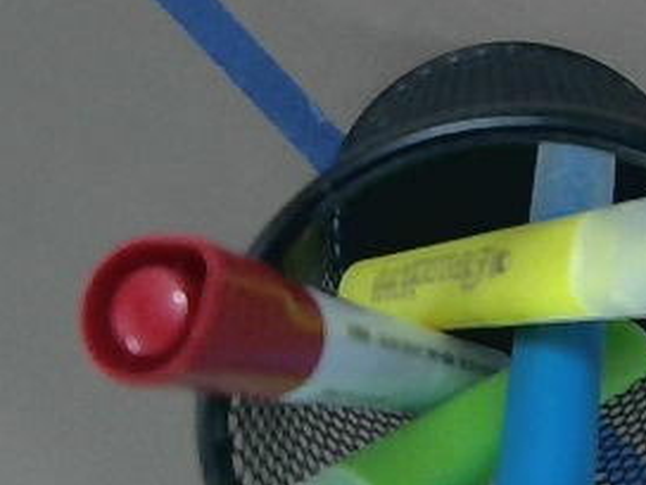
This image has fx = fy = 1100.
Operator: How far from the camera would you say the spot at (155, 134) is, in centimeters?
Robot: 24.6 centimeters
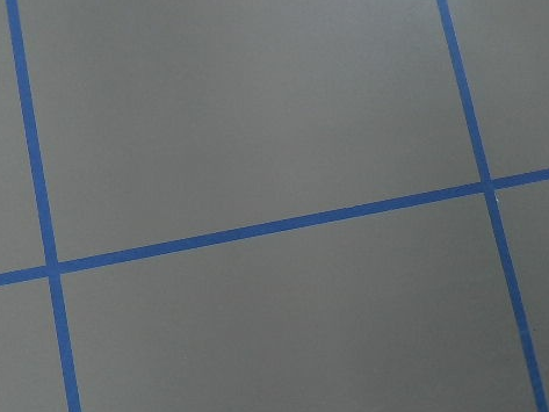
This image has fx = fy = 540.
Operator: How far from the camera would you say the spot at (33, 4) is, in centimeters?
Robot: 48.2 centimeters
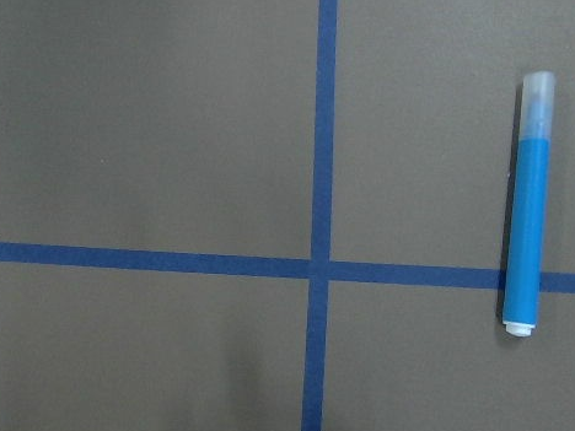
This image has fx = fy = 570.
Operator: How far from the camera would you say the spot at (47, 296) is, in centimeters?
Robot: 30.0 centimeters
